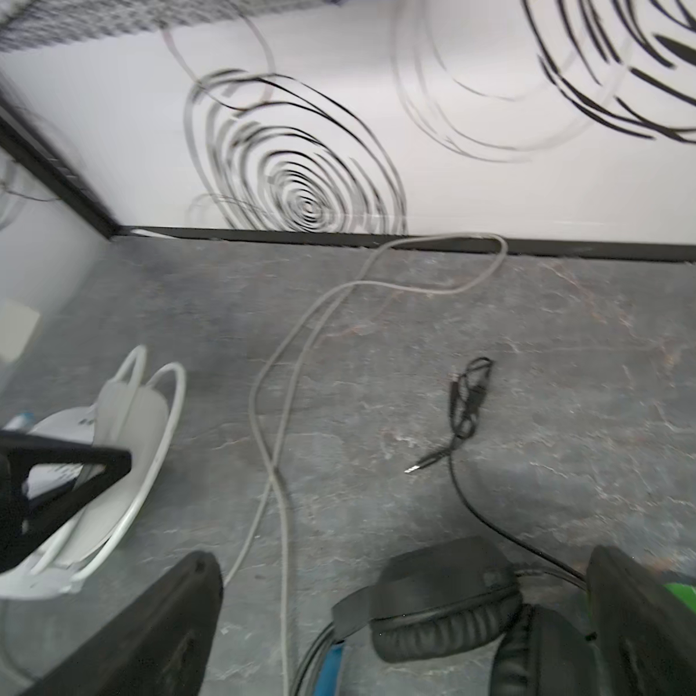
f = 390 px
Question for the scene: gripper goes 15 cm ahead in its facing direction — is the black ear cups at pixel <441, 602> still beyond it? Yes or no?
no
To line the hand up with the black ear cups at pixel <441, 602>, how far left or right, and how far up or down? Reply in plain English.
Just 2 cm to the right and 14 cm down.
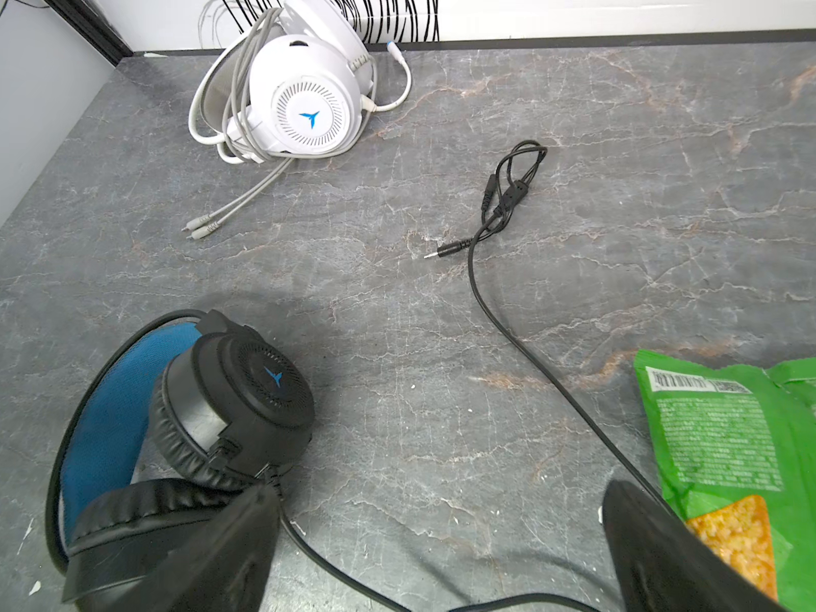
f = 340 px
Question for the scene: gripper goes 2 cm ahead in its facing direction — is the green chip bag at pixel <787, 450> still beyond it? Yes or no?
yes
To line the hand up with the white headphones at pixel <300, 101>, how far left or right, and how far up or down? Reply in plain English.
Just 12 cm to the left and 10 cm up.
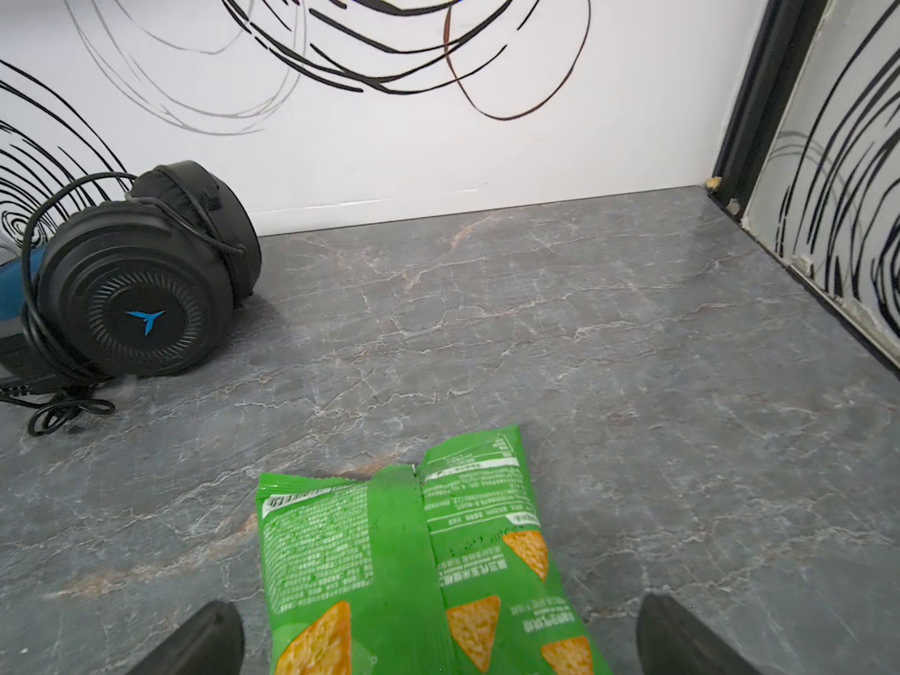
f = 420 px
Question for the scene: gripper goes 30 cm ahead in its facing direction — is the black headset at pixel <134, 294> still beyond it? Yes or no?
no
To line the hand up with the black headset at pixel <134, 294>, how far left or right, and how far up or down? Reply in plain English.
Just 18 cm to the left and 2 cm up.
